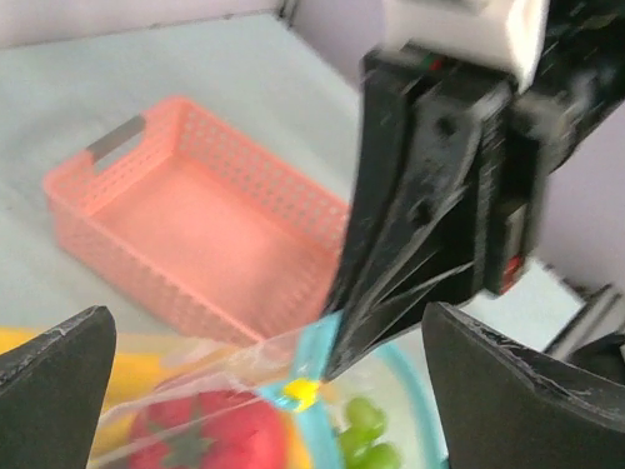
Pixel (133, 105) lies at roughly sixty-nine centimetres from the camera.
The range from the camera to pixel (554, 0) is twenty-two centimetres.
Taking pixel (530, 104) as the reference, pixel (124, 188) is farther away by forty centimetres.
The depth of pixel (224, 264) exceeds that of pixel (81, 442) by forty-five centimetres.
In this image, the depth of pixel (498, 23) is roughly seventeen centimetres.
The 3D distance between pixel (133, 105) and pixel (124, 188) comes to sixteen centimetres.
